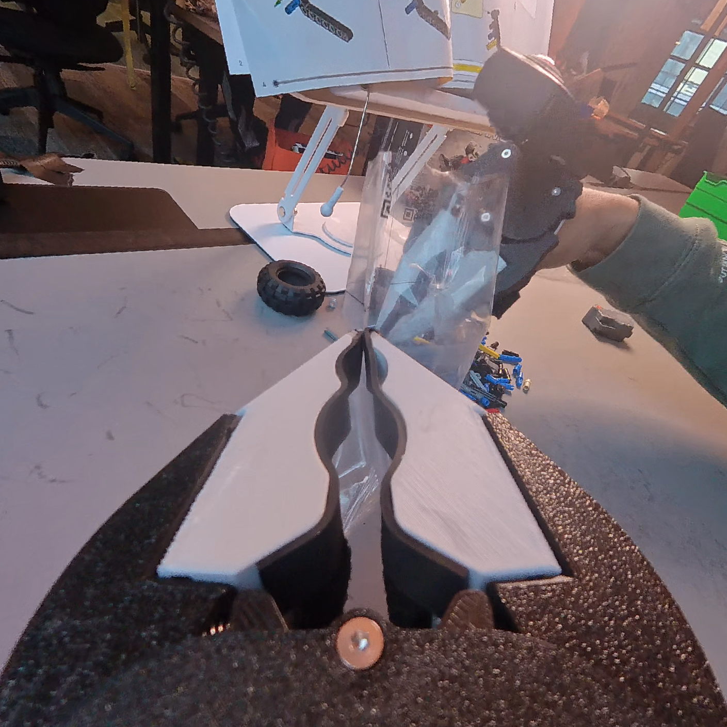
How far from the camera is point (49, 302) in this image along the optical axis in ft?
0.924

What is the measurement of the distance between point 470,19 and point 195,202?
0.982 feet

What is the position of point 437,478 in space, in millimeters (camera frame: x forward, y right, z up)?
(79, 14, -23)

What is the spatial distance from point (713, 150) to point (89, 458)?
3918 millimetres

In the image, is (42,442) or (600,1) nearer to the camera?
(42,442)

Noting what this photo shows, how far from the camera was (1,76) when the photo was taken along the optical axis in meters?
2.314

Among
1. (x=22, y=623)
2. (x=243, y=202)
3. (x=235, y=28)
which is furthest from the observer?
(x=243, y=202)

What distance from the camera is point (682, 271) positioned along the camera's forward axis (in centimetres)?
30.9

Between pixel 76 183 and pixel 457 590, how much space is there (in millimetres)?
487

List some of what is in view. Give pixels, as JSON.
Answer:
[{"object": "clear plastic bag", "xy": [428, 271]}]

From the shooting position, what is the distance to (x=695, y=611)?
0.244m

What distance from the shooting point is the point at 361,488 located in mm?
237

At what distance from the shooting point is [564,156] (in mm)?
238

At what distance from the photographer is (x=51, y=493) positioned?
193 mm

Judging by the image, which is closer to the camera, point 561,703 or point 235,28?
point 561,703

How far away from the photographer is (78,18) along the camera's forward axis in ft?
5.656

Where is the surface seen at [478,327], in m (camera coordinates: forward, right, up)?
(0.170, 0.047, 0.014)

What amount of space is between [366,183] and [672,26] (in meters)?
5.399
